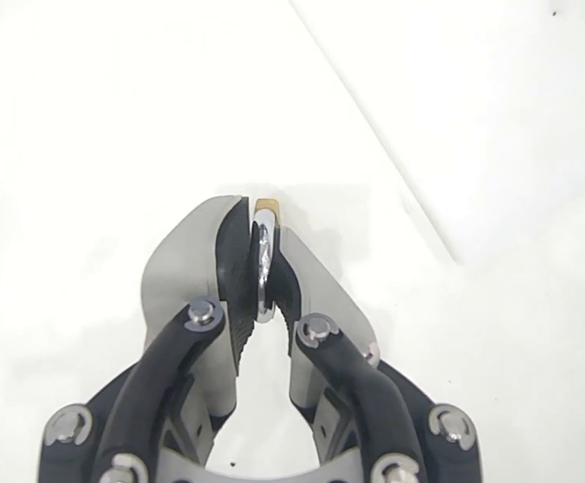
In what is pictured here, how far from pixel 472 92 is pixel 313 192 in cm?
8.1

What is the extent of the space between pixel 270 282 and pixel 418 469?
0.06 metres

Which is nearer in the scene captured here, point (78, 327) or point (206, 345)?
point (206, 345)

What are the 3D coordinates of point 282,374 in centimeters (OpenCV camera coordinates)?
(-0.5, 6.3, 17.9)

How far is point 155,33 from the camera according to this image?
6.27 inches

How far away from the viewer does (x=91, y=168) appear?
16.5 centimetres

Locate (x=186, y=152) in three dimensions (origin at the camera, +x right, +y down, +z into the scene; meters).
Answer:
(-0.047, -0.040, 0.166)

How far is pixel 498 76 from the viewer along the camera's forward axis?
0.17 meters

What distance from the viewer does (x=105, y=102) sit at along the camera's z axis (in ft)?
0.53

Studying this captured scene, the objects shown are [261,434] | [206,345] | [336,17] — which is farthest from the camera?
[261,434]

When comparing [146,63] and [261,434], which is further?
[261,434]

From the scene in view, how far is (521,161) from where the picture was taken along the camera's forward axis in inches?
6.70

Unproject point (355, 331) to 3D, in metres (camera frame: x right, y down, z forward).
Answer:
(0.015, 0.022, 0.094)

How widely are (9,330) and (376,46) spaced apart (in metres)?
0.21

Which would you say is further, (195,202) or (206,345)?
(195,202)

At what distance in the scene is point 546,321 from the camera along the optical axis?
18.0 centimetres

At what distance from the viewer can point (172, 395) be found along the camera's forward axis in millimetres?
76

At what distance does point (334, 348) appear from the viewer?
0.09 meters

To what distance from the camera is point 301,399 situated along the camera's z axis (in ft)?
0.31

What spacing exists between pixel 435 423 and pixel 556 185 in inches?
5.65

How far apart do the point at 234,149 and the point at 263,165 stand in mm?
14

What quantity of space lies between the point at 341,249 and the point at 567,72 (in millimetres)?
125

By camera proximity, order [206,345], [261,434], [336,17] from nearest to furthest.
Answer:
[206,345] < [336,17] < [261,434]
